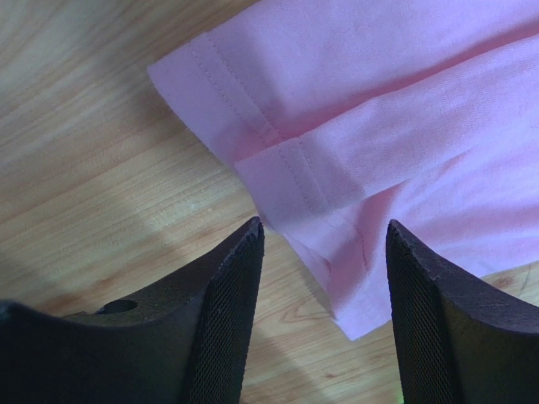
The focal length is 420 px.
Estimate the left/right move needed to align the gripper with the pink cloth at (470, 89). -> Seen from the wrist camera, the pink cloth is offset from the fingertips by 5.4 cm to the right.
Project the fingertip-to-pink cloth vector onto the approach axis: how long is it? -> The approach-axis offset between the TCP and the pink cloth is 4.3 cm.
